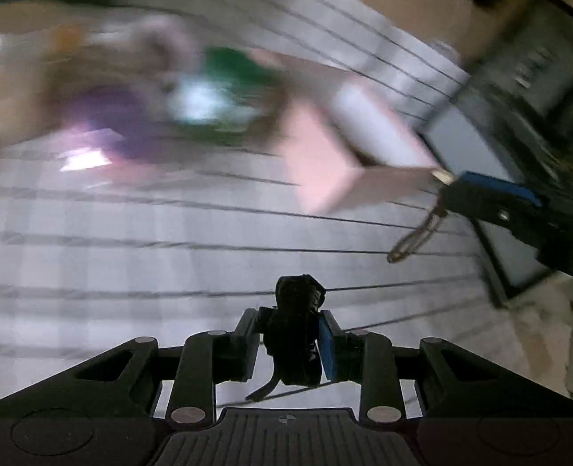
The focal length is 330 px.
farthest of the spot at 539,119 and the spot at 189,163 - the spot at 539,119
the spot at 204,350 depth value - 86 millimeters
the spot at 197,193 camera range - 244 millimeters
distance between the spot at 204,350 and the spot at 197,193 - 176 millimeters
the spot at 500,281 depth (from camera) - 413 millimeters
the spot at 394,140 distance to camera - 439 millimeters
